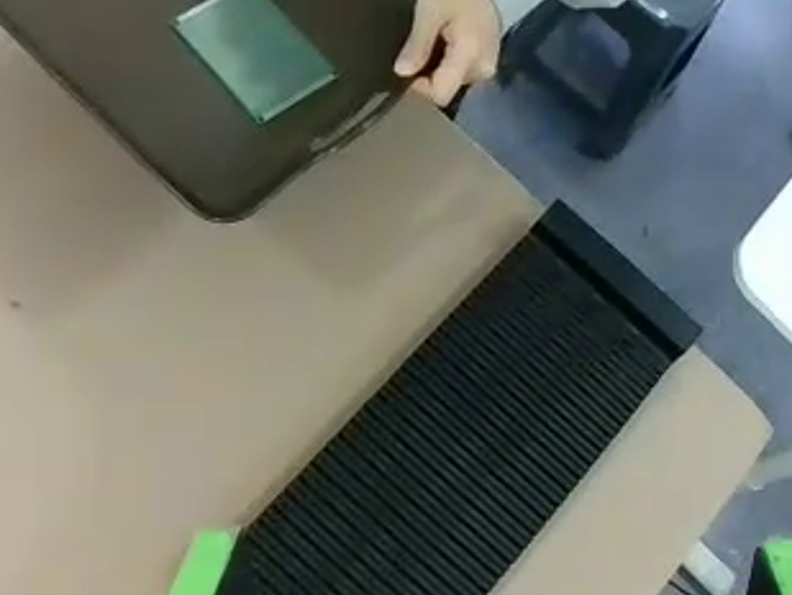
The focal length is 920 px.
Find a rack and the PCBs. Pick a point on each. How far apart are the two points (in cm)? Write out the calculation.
Rack: at (449, 478), depth ~ 74.1 cm
PCBs: at (252, 47), depth ~ 68.3 cm
Difference across the image ~ 37.6 cm
Depth difference = 74.1 - 68.3 = 5.8 cm
Distance = sqrt(difference across the image**2 + depth difference**2) = sqrt(37.6**2 + 5.8**2) = 38.0 cm
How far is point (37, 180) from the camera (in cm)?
74.6
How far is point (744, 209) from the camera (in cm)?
203.7
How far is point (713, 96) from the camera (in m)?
2.11
